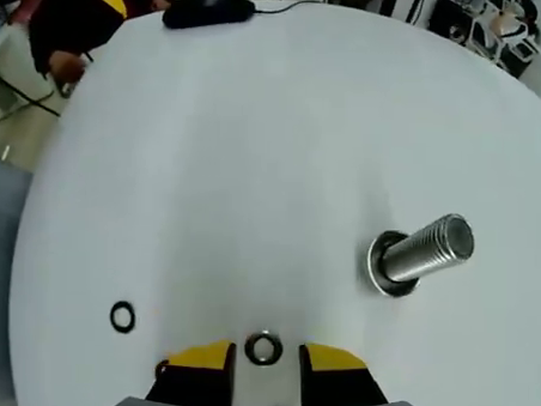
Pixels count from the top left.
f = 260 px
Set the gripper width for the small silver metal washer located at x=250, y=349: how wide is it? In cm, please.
Close to 2.0 centimeters.
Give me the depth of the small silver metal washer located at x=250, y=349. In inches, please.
Somewhere near 4.8 inches.
